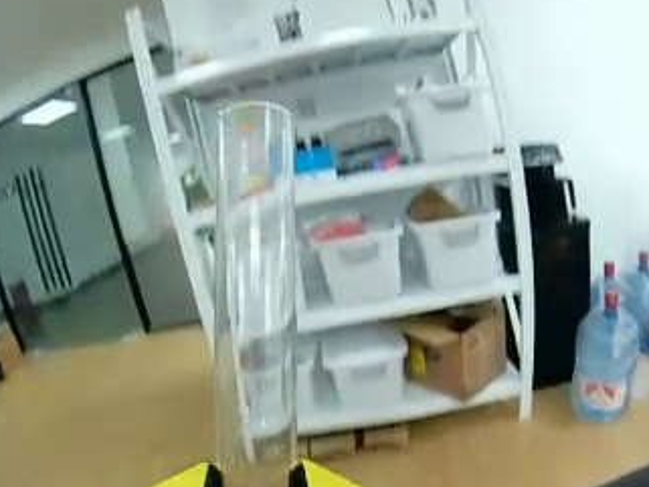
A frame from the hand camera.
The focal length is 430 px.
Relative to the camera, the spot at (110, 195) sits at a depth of 3.2 meters.
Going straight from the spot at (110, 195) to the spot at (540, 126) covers 3.1 meters.
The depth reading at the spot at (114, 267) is 3.3 meters.
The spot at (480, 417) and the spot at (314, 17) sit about 1.8 meters from each other.
